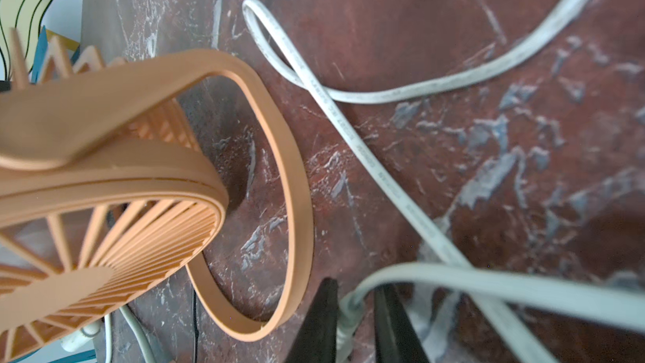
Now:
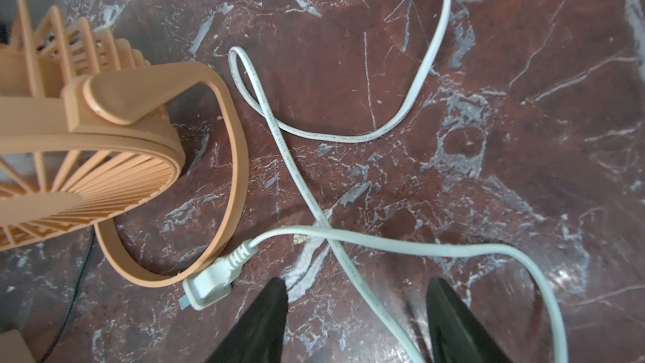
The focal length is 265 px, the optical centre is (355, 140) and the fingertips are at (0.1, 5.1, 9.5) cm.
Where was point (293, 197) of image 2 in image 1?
[376, 206]
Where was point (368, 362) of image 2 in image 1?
out of view
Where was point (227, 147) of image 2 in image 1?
[272, 152]
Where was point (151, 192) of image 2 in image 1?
[202, 239]
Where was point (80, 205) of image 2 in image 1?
[119, 276]
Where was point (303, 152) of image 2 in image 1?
[372, 127]
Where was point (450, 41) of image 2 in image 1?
out of view
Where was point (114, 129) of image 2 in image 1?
[41, 179]
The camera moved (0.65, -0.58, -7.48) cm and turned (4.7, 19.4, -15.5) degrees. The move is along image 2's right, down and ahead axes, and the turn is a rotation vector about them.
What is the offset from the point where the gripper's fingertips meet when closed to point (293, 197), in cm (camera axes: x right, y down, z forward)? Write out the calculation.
Match in image 1: (376, 206)
Lens distortion: small
Without the rotation = (376, 206) rotated by (-4.7, -19.4, 15.5) degrees = (262, 224)
Parallax in x = 262 - 293 = -31 px
Pixels from centre = 262 - 355 = -93 px
Depth = (focal length · move right - pixels from centre · move ahead) / parallax = (265 · 0.65 - (-93) · (-7.48)) / (-31) = (172.25 - 695.64) / (-31) = -523.39 / (-31) = 16.9 cm
Right of the camera ≈ -3.9 cm
Down from the camera ≈ 3.4 cm
From the fingertips = (right, down, depth) - fingertips = (-3.9, 3.4, 16.9) - (0.1, 5.1, 9.5) = (-4.0, -1.7, 7.4) cm
Between the fingers? no
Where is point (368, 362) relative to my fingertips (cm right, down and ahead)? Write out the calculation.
Match in image 1: out of view, so can't triangulate
Depth ≈ 14.6 cm
Right of the camera ≈ 0.7 cm
Down from the camera ≈ 11.4 cm
From the fingertips = (right, down, depth) - fingertips = (0.7, 11.4, 14.6) - (0.1, 5.1, 9.5) = (0.6, 6.3, 5.1) cm
Between the fingers? no
